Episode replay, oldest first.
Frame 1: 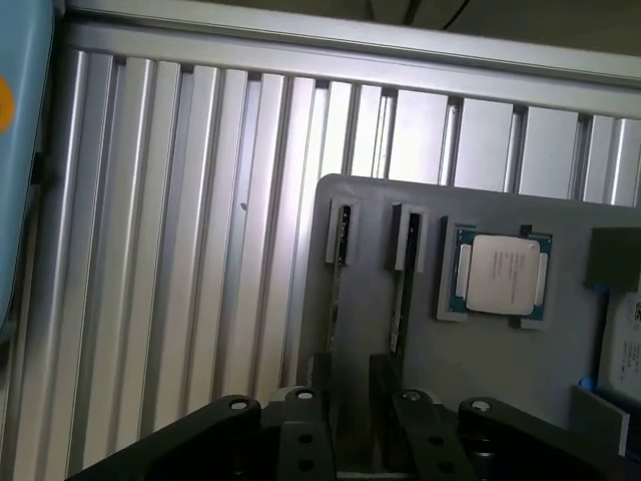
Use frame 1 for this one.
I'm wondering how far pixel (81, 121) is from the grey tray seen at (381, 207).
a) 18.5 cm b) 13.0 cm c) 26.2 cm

a

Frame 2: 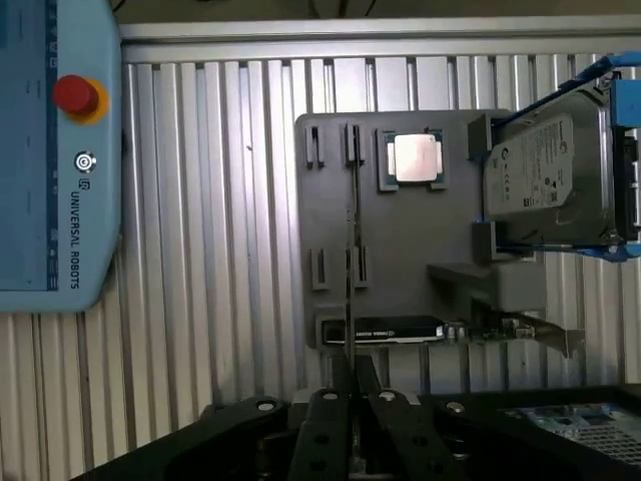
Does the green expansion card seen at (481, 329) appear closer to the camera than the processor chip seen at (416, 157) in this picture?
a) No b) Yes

b

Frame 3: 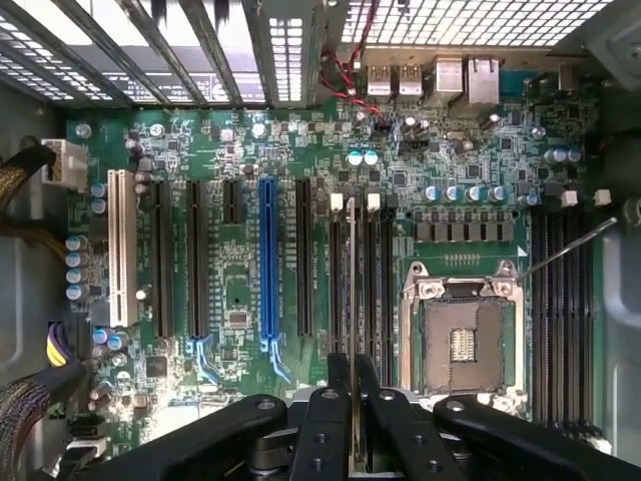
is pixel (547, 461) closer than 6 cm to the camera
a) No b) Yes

a

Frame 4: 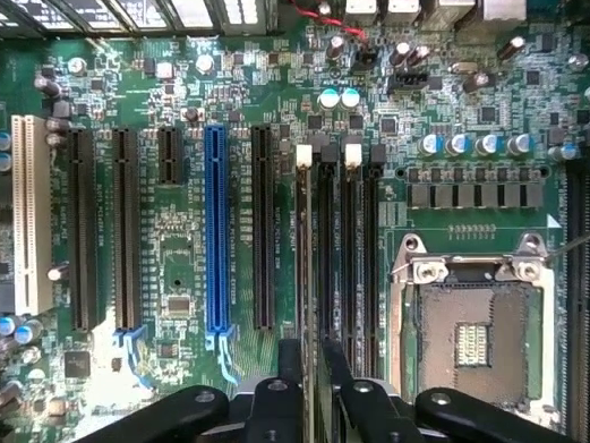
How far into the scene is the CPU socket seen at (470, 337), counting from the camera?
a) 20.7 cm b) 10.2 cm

a

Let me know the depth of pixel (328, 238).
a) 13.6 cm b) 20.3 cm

b

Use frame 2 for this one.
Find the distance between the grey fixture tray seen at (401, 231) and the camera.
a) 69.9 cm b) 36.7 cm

b

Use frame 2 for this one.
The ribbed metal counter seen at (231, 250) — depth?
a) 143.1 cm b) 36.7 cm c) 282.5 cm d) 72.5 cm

b

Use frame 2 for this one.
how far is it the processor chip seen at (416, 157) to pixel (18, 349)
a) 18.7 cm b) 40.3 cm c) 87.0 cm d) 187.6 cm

b

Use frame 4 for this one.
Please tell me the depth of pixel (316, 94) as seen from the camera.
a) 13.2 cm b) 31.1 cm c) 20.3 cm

c

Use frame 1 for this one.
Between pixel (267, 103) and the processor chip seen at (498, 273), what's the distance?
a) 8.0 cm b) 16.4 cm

b

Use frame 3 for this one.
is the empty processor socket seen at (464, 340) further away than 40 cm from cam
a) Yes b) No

b

